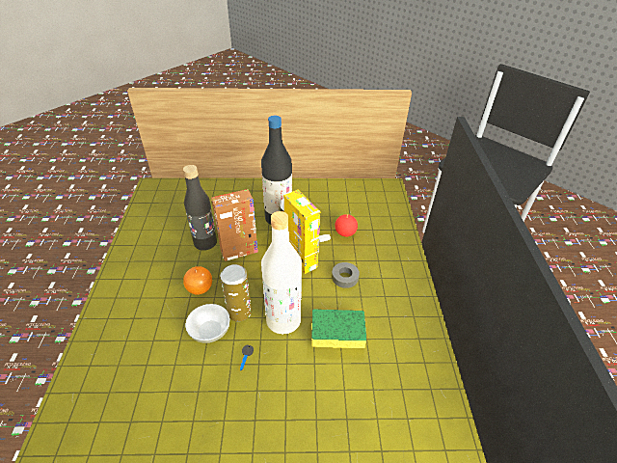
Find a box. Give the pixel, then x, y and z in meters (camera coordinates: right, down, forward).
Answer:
[235,224], at (-0.169, -0.017, 0.998)

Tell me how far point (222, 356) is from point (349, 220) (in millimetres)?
459

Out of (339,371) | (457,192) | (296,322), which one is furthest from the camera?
(457,192)

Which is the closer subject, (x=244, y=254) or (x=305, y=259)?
(x=305, y=259)

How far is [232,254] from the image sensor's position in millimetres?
1059

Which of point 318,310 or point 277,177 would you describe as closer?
point 318,310

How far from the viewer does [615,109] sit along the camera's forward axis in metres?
2.362

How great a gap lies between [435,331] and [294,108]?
754 mm

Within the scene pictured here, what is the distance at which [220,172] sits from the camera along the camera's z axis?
1.440 metres

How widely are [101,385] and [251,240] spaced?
43.9cm

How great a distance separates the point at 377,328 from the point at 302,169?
2.231 feet

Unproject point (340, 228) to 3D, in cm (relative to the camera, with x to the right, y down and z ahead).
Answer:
(8.3, -0.9, 110.3)

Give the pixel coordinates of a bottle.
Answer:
[281, 279]

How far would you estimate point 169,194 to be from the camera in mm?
1251

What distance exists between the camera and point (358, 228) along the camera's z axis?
116.1 centimetres

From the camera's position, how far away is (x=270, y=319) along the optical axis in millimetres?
898

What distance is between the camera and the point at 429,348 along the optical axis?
0.897 m

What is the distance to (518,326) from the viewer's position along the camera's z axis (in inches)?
34.13

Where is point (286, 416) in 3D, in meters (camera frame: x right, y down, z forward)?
(-0.040, 0.340, 0.790)
